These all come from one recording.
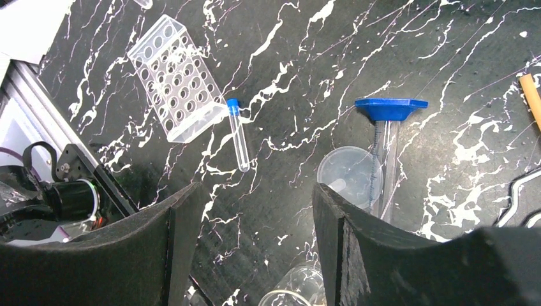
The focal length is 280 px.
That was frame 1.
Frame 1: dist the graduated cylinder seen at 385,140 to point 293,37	147 mm
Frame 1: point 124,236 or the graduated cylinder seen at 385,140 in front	point 124,236
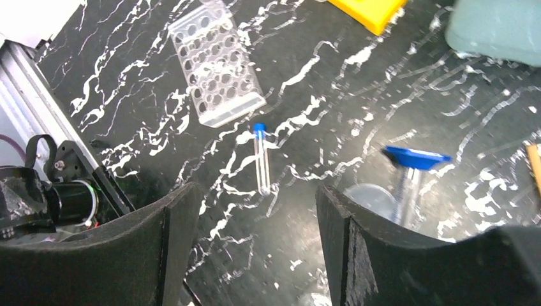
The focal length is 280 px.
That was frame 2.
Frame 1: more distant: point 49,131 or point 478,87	point 49,131
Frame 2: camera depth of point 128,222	88 mm
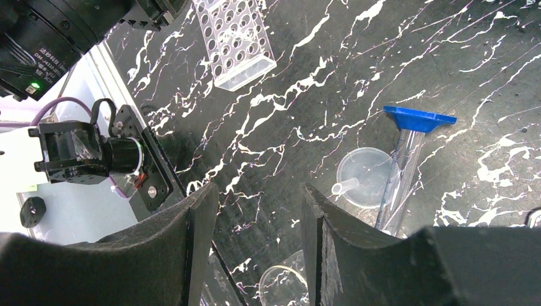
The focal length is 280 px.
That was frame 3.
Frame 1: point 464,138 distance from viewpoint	237 mm
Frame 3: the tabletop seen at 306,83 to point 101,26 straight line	205 mm
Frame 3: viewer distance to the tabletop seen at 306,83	322 mm
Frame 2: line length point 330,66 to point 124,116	295 mm
